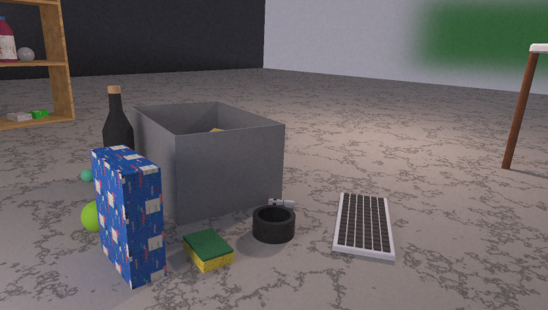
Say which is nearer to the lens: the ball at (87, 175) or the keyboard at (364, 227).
keyboard
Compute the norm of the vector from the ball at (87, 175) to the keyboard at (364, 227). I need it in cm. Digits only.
79.9
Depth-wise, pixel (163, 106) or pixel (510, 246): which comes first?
pixel (510, 246)
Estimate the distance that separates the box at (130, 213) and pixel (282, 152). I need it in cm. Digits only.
46.6
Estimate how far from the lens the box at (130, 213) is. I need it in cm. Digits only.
57.9
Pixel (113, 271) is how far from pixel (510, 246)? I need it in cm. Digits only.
85.8
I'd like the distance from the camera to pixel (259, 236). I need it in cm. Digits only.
78.5
